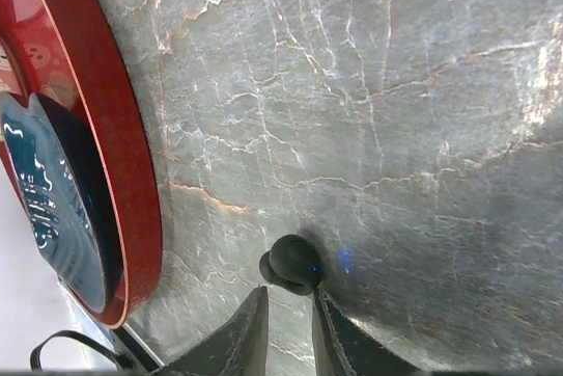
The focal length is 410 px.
Panning which way, right or left, would be a mistake if you want the blue dish at (72, 249) centred in the shot?
Answer: Right.
If we cropped this photo down to only its left half, would the part of the red plate at (60, 72) still be in it?
Answer: Yes.
